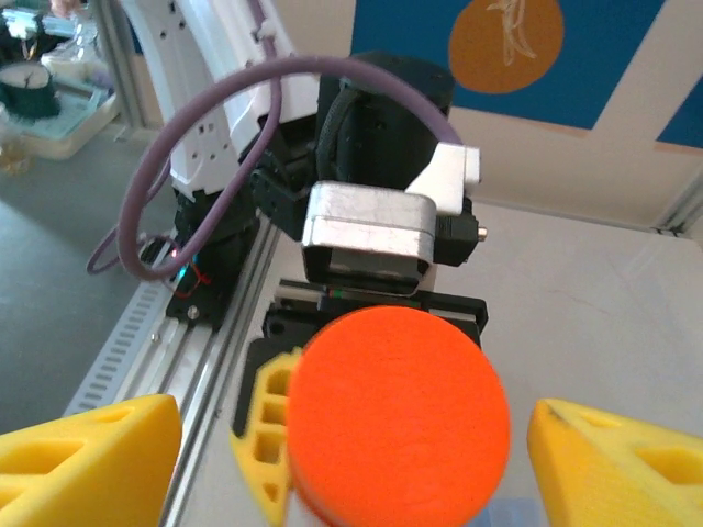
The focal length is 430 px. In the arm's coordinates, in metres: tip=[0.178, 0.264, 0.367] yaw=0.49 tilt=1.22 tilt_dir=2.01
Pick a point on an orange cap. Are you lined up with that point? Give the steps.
Orange cap: pixel (398, 417)
Where the gripper would land if lowered straight down: (355, 417)
Offset right in the image ~ 0.008 m
Offset up in the image ~ -0.001 m
Image right, in the arm's axes = (cos(yaw), sin(yaw)) = (cos(0.49), sin(0.49)) = (0.882, 0.471)
Image up, in the arm's axes = (-sin(yaw), cos(yaw)) = (-0.471, 0.882)
Move = offset right * image right + offset up * image up = 0.008 * (0.882, 0.471) + (-0.001) * (-0.471, 0.882) = (0.008, 0.003) m
New position = tip + move = (0.178, 0.264) + (0.008, 0.003) = (0.186, 0.267) m
Length of the move = sqrt(0.008**2 + 0.003**2) = 0.009 m
Lined up (within 0.02 m)? 0.009 < 0.02, so yes
